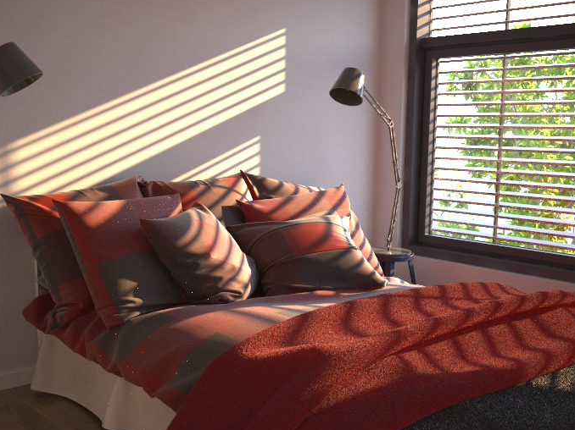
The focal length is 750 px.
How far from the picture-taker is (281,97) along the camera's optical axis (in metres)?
4.63

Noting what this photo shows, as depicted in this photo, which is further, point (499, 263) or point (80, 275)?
point (499, 263)

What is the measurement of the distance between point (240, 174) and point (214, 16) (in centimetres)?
90

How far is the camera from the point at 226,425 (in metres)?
2.29

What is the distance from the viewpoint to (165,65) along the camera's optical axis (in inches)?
160

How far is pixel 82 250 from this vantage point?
317 cm

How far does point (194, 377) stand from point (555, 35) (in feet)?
9.95

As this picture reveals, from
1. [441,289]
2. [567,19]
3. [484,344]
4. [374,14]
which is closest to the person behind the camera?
[484,344]

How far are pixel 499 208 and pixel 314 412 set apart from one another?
2.97 meters

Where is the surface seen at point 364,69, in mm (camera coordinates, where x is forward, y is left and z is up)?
(5090, -510, 970)

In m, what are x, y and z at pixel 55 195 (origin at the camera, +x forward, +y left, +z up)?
(3.46, 1.08, 0.09)

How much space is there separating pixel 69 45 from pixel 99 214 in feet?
3.19

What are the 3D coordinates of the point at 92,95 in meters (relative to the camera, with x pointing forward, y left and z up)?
(3.79, 0.99, 0.61)

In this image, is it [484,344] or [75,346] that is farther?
[75,346]

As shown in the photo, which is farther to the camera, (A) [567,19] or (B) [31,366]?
(A) [567,19]

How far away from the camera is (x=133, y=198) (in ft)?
12.1

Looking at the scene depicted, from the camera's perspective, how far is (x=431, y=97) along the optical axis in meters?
5.08

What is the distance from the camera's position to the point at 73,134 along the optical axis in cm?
374

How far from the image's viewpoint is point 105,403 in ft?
10.5

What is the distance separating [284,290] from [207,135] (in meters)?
1.25

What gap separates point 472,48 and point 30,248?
295 centimetres

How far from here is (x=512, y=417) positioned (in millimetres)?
2354

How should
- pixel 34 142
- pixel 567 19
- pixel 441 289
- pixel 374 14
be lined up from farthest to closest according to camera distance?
pixel 374 14 → pixel 567 19 → pixel 34 142 → pixel 441 289
